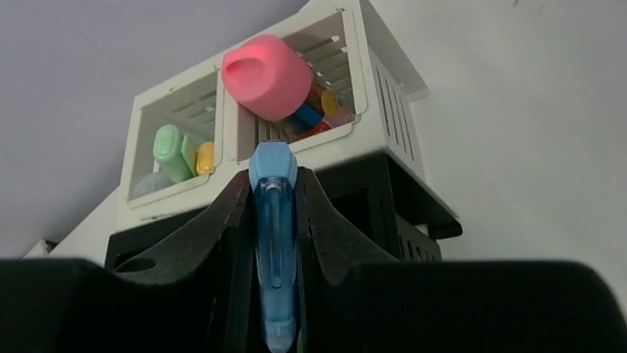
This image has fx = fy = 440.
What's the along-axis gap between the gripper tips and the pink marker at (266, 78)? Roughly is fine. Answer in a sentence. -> The remaining forward travel before the fingers are even with the pink marker at (266, 78) is 8 cm.
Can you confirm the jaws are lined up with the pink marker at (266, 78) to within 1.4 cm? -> no
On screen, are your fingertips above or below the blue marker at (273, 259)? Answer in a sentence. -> In the shot, the fingertips are above the blue marker at (273, 259).
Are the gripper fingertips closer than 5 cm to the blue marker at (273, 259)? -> yes
